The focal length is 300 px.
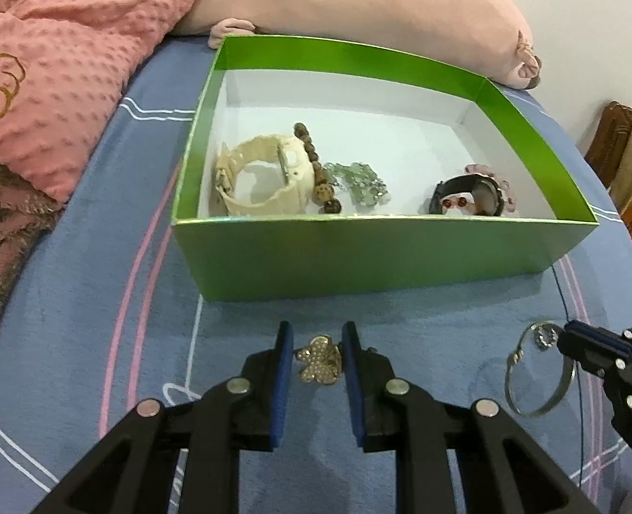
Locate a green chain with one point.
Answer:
(359, 182)

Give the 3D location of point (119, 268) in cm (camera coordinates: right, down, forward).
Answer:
(-12.0, 0.7, 15.3)

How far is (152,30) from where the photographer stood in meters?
0.254

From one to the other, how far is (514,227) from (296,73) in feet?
0.721

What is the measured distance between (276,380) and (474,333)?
0.144 meters

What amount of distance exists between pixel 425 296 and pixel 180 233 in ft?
0.478

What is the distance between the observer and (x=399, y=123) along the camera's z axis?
0.898 ft

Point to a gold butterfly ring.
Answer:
(318, 361)

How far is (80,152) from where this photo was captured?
0.168 m

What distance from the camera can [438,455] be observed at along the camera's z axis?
0.168ft

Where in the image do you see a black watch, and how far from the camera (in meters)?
(465,194), 0.226 meters

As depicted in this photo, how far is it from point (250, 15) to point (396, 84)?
25.7 centimetres

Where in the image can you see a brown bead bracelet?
[315,165]

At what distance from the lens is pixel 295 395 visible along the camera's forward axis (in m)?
0.137

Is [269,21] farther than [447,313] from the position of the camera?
Yes

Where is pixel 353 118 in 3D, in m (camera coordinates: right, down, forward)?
(0.037, -0.134, 0.265)

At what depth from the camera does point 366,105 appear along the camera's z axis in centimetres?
27.0

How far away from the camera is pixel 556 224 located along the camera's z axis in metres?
0.134

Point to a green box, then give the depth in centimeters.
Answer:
(378, 257), 13.4 centimeters

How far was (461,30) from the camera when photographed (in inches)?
12.72

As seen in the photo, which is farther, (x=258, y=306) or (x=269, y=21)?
(x=269, y=21)

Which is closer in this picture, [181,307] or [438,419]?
[438,419]

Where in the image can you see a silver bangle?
[537,368]
